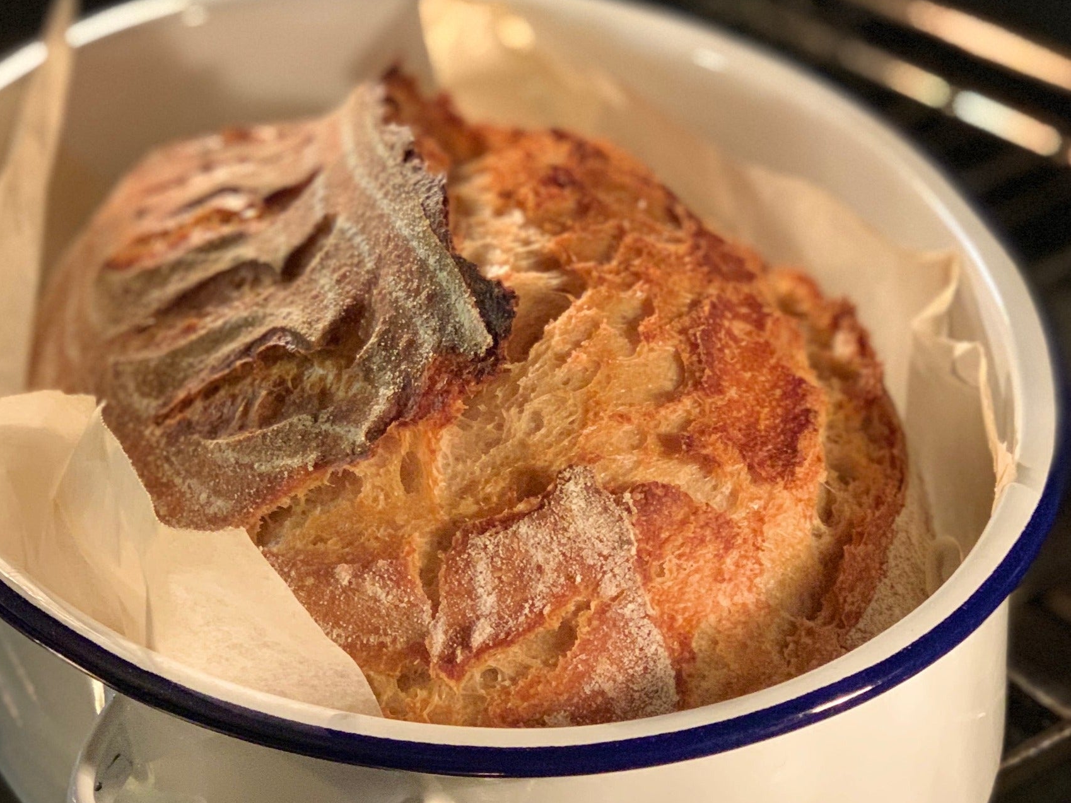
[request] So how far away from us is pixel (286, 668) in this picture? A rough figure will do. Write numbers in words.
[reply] forty-seven centimetres
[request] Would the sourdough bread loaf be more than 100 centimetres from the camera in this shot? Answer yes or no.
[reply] no
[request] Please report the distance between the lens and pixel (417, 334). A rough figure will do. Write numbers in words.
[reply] fifty centimetres
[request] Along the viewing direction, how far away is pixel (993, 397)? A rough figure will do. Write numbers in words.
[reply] fifty-three centimetres
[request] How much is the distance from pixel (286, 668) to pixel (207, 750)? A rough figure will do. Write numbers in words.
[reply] three centimetres
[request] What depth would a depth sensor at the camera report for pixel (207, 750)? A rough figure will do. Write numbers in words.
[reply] forty-five centimetres
